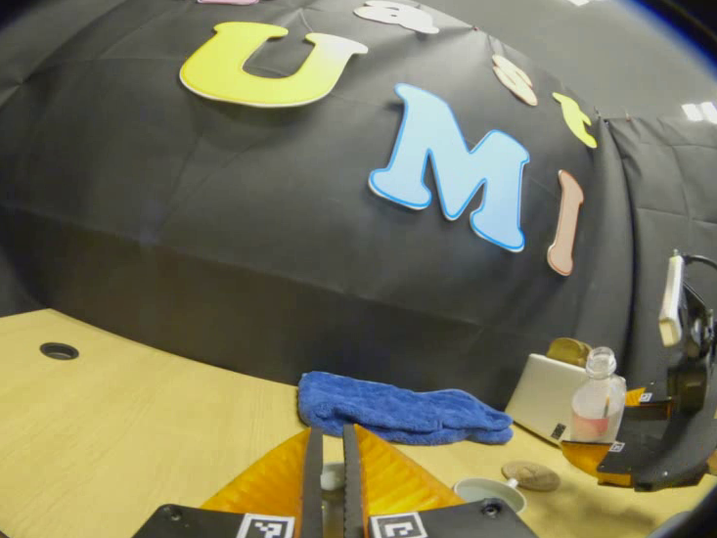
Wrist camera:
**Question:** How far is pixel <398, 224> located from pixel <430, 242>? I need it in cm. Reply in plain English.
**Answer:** Around 7.3 centimeters, point to point.

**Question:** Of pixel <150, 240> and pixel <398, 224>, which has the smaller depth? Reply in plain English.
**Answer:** That's pixel <150, 240>.

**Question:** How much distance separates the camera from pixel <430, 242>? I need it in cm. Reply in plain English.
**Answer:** 57.1 centimeters.

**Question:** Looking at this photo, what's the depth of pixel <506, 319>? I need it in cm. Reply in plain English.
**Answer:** I'd say 62.4 centimeters.

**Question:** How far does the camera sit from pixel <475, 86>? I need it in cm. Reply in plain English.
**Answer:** Depth: 65.4 centimeters.

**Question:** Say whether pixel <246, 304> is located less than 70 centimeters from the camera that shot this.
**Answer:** Yes

